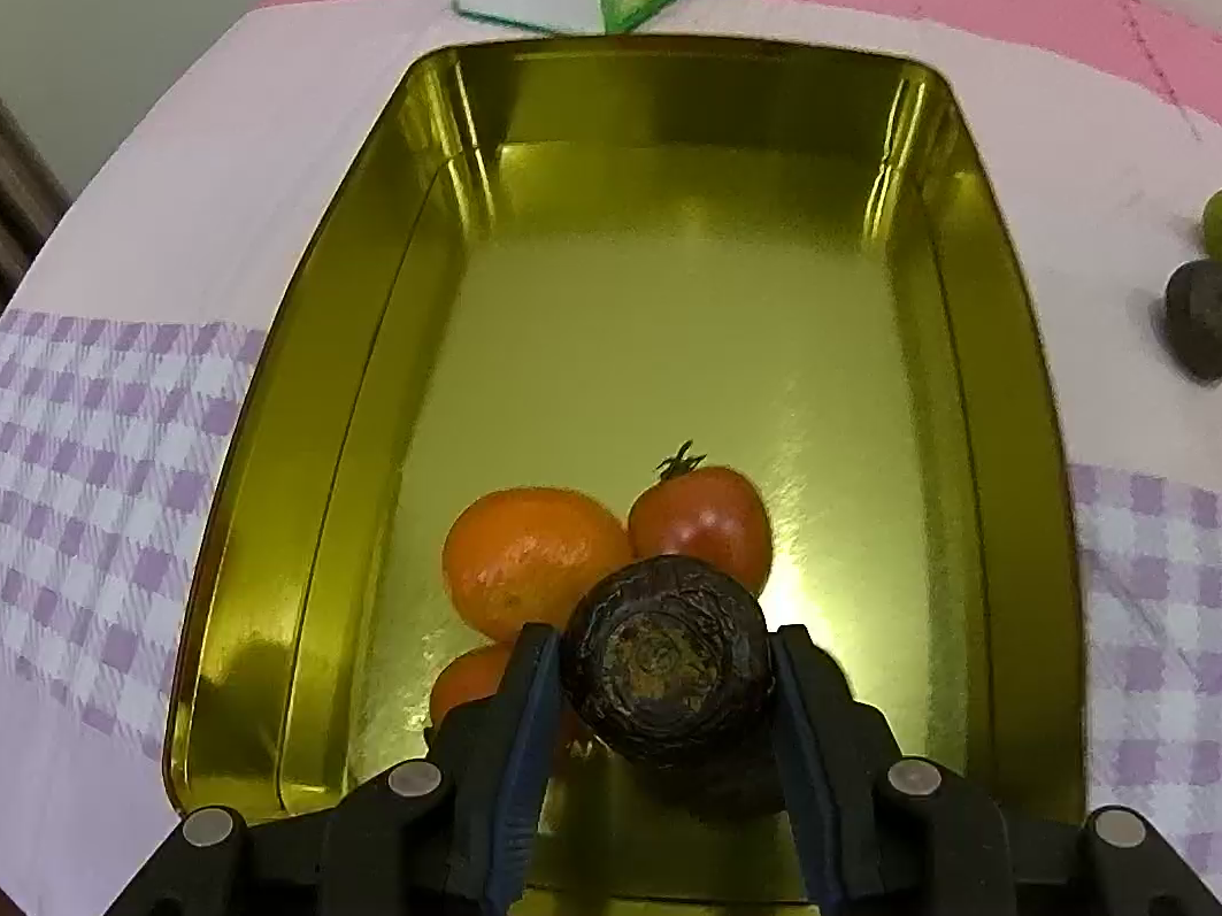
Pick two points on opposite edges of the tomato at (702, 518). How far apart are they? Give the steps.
Actual size ~ 3.1 cm
Edges: (637, 499), (773, 540)
Size in pixels = sqrt((773 - 637)**2 + (540 - 499)**2) = 142 px
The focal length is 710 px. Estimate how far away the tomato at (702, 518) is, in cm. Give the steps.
Distance = focal length * actual size / size in pixels = 710 * 3.1 / 142 = 15.5 cm
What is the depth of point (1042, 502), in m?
0.135
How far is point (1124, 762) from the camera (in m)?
0.145
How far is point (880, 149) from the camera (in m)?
0.226
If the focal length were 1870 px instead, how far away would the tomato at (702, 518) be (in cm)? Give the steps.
Distance = focal length * actual size / size in pixels = 1870 * 3.1 / 142 = 40.8 cm
